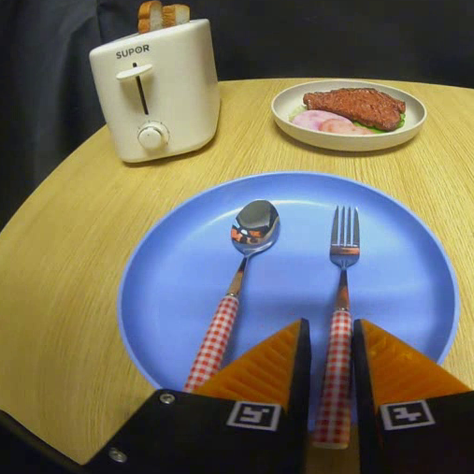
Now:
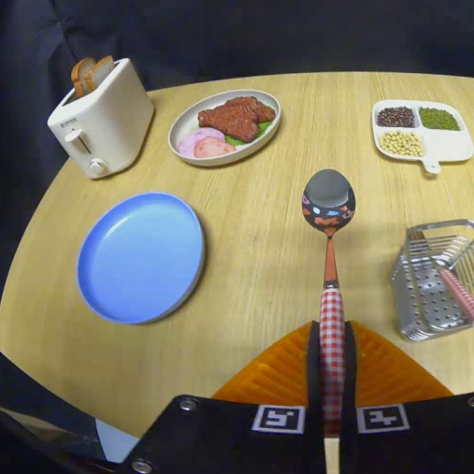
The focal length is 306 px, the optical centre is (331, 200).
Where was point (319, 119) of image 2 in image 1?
[451, 120]
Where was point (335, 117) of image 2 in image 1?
[466, 120]
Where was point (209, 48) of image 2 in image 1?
[279, 44]
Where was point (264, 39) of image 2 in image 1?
[346, 42]
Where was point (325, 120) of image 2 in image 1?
[459, 121]
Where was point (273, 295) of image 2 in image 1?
out of view
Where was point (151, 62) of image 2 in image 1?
hidden
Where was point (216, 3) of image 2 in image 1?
out of view
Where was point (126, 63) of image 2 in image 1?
[208, 20]
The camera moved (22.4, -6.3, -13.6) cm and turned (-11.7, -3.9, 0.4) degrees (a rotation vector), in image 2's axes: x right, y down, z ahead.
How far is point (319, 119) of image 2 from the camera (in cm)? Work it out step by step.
Match in image 1: (451, 120)
Lens distortion: too large to triangulate
Depth by eye ≈ 50.5 cm
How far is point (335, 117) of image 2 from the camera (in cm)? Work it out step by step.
Match in image 1: (466, 120)
Lens distortion: too large to triangulate
Depth by eye ≈ 50.4 cm
